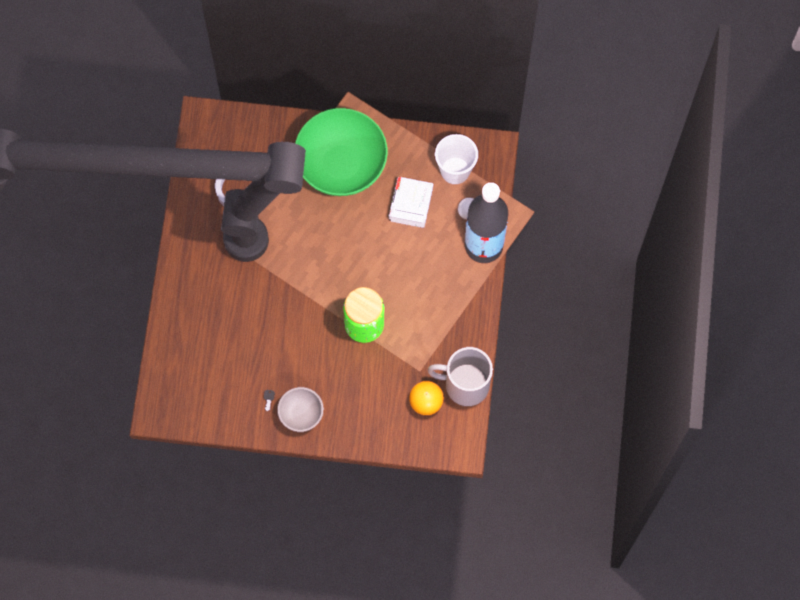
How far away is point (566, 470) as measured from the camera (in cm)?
463.8

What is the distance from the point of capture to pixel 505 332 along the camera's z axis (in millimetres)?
4734

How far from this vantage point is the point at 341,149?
408.7 cm

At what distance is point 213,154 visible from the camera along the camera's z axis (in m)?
3.634

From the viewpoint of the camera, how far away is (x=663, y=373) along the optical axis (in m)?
3.869

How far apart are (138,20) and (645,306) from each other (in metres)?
1.450

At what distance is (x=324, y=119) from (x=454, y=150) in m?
0.263

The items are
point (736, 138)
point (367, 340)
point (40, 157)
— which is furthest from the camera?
point (736, 138)

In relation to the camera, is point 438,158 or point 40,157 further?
point 438,158

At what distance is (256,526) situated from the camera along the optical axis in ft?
15.082

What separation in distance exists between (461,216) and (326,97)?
0.797 metres

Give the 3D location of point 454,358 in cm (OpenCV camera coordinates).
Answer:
(10.2, 11.0, 387.1)

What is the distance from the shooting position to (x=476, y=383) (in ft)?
12.945

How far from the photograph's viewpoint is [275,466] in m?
4.638

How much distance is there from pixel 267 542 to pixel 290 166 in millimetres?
1254

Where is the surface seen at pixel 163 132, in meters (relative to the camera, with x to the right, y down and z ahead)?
(-0.558, -0.395, 4.879)

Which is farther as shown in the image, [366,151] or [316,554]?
[316,554]
